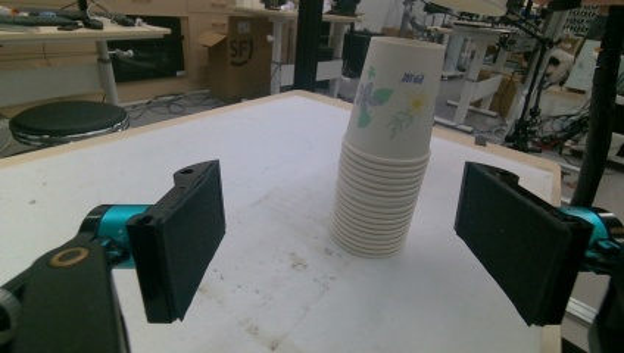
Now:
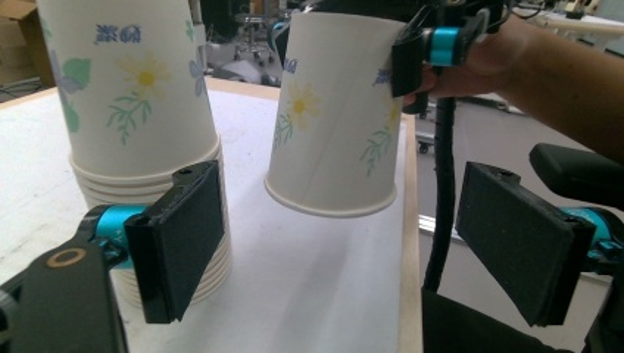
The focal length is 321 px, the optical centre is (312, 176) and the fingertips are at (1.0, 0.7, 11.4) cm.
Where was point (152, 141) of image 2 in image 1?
[406, 140]
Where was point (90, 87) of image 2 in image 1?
[386, 104]
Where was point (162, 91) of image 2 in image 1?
[421, 112]
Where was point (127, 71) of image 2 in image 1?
[409, 98]
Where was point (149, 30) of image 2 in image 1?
[428, 78]
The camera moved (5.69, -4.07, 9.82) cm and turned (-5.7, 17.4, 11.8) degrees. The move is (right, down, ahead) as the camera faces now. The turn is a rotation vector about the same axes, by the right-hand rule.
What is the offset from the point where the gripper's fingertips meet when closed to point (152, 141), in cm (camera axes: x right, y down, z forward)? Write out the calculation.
Match in image 1: (406, 140)
Lens distortion: small
With the camera's turn undone = (406, 140) rotated by (5.7, -17.4, -11.8) degrees = (295, 101)
Parallax in x = 295 - 152 = 143 px
Pixels from centre = 295 - 312 = -17 px
Depth = (focal length * move right - pixels from centre * move ahead) / parallax = (321 * 5.69 - (-17) * 9.82) / 143 = (1826.49 - (-166.94)) / 143 = 1993.43 / 143 = 13.9 cm
Right of the camera = (x - centre x) * depth / focal length = (152 - 312) * 13.9 / 321 = -6.9 cm
Down from the camera = (y - centre y) * depth / focal length = (141 - 176) * 13.9 / 321 = -1.5 cm
Offset = (right, down, depth) - fingertips = (-6.9, -1.5, 13.9) - (1.0, 0.7, 11.4) = (-7.9, -2.2, 2.5) cm
Between the fingers? no
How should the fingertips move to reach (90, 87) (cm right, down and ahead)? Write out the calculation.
Match in image 1: (386, 104)
Lens distortion: small
With the camera's turn undone = (386, 104) rotated by (5.7, -17.4, -11.8) degrees = (269, 67)
Parallax in x = 269 - 90 = 179 px
Pixels from centre = 269 - 312 = -43 px
Depth = (focal length * move right - pixels from centre * move ahead) / parallax = (321 * 5.69 - (-43) * 9.82) / 179 = (1826.49 - (-422.26)) / 179 = 2248.75 / 179 = 12.6 cm
Right of the camera = (x - centre x) * depth / focal length = (90 - 312) * 12.6 / 321 = -8.7 cm
Down from the camera = (y - centre y) * depth / focal length = (87 - 176) * 12.6 / 321 = -3.5 cm
Offset = (right, down, depth) - fingertips = (-8.7, -3.5, 12.6) - (1.0, 0.7, 11.4) = (-9.7, -4.2, 1.2) cm
Between the fingers? no
